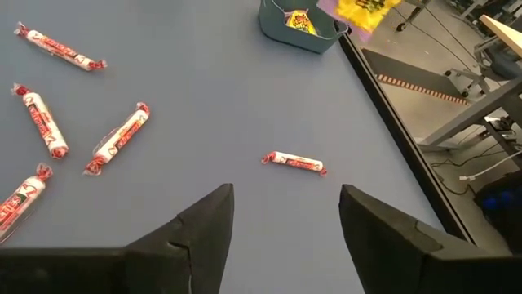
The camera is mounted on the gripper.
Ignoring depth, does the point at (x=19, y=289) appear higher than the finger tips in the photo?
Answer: No.
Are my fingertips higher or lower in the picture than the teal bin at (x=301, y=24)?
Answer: The fingertips are lower in the picture.
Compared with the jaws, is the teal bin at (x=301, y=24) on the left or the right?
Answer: Right, no doubt.
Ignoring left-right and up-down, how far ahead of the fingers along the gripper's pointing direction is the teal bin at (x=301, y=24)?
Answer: The teal bin at (x=301, y=24) is 42.8 centimetres ahead.
